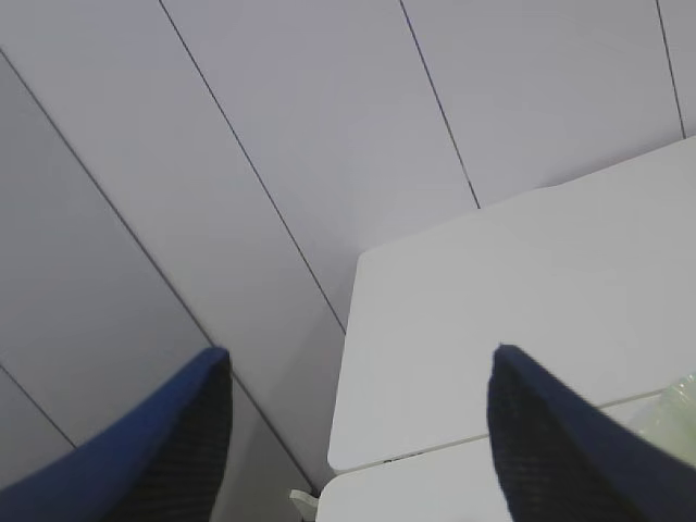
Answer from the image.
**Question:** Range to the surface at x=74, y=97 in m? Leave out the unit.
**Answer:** 1.069

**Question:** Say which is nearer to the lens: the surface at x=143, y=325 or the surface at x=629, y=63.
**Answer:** surface at x=629, y=63

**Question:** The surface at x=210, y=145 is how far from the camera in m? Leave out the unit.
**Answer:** 1.094

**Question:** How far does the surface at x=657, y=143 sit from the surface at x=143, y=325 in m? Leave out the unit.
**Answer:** 1.105

